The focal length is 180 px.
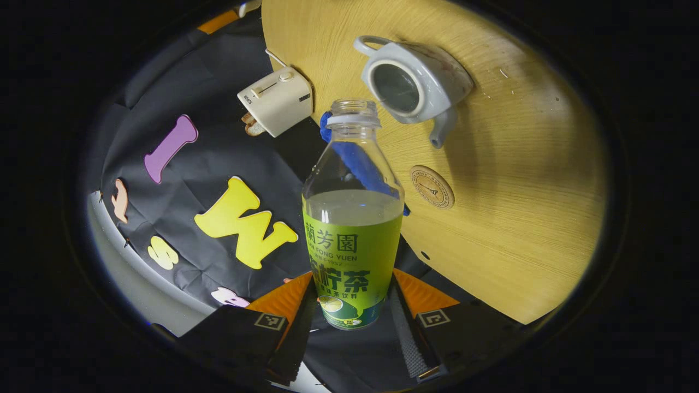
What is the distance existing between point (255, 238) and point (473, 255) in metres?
0.671

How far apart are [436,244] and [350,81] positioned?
0.482 m

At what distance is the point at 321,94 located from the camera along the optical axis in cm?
32.9

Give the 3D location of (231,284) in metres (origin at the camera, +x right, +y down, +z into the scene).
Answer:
(-0.546, 0.437, 0.582)

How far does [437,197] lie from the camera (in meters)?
0.283

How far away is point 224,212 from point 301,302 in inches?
23.33

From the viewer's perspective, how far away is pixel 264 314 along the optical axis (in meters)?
0.063

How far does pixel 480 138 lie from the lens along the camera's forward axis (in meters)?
0.125

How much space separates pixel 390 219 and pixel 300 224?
543 mm

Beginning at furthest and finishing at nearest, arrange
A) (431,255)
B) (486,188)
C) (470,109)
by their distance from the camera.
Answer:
1. (431,255)
2. (486,188)
3. (470,109)

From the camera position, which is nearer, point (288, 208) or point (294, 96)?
point (294, 96)

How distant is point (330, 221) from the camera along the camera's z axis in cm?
8.2

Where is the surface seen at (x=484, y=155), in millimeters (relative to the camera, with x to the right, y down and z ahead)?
(141, -54, 136)

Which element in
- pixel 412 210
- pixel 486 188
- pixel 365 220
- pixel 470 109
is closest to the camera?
pixel 365 220

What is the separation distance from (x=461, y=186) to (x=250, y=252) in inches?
27.55

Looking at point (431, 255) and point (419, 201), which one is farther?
point (431, 255)

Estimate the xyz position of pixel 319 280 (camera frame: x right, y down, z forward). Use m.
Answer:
(-0.019, 0.058, 0.101)

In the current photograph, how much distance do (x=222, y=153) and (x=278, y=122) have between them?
0.263 meters

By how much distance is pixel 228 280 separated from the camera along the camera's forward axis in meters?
0.578

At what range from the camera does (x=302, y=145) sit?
0.531 meters

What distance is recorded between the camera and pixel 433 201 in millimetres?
305

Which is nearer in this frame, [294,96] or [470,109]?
[470,109]

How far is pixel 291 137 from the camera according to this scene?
0.516 meters
